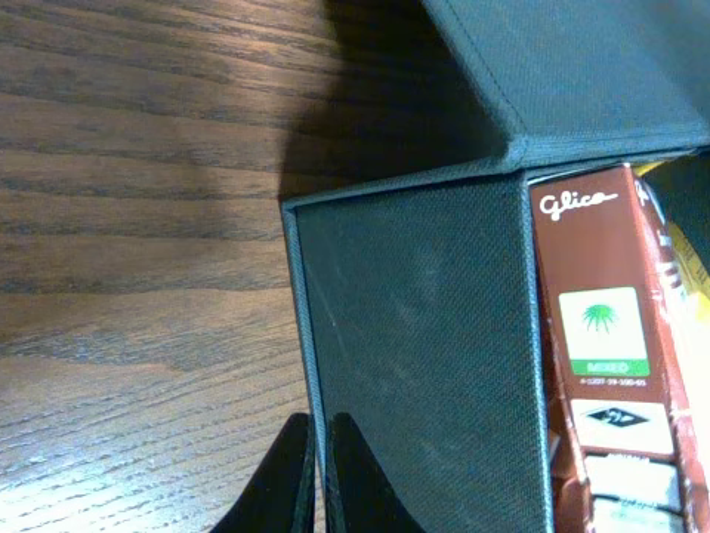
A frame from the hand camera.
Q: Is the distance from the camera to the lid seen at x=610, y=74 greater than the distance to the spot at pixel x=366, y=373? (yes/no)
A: no
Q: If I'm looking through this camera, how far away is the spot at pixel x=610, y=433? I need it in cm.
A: 10.2 cm
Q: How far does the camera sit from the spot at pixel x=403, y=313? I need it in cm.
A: 11.6 cm
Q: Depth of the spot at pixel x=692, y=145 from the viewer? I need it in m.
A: 0.119 m
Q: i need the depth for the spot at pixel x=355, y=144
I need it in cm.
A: 16.5 cm
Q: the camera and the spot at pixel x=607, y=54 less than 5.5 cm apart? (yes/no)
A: no
